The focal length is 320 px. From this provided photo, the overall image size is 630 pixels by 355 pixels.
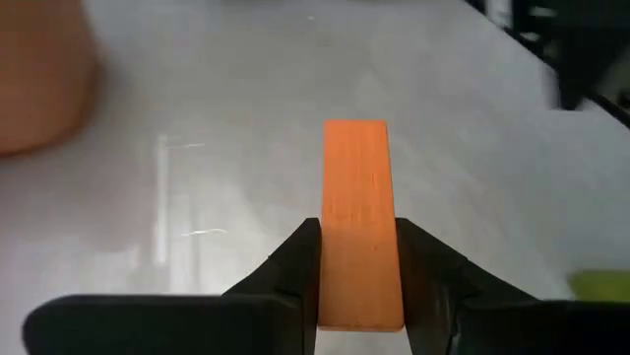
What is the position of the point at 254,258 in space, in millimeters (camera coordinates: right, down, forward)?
(-36, 45, 182)

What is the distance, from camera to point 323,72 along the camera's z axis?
1.025ft

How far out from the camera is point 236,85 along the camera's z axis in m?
0.285

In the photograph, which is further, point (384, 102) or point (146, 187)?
point (384, 102)

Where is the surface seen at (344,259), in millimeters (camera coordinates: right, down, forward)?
(8, 23, 93)

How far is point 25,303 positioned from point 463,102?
34.8 centimetres

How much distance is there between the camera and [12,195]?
192 millimetres

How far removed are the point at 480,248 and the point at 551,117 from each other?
0.189 meters

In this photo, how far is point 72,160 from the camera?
21.4 centimetres

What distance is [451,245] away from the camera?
201 mm

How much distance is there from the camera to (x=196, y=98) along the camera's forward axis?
0.268 meters

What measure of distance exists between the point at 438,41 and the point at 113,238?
387mm

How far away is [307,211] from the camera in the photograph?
0.207 m

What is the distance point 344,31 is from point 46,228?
33.6 centimetres

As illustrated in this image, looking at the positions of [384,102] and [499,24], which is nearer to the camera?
[384,102]

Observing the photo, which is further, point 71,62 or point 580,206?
point 580,206

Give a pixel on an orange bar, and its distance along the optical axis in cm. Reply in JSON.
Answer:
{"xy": [358, 187], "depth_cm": 10.7}

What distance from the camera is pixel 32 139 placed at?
0.204 metres
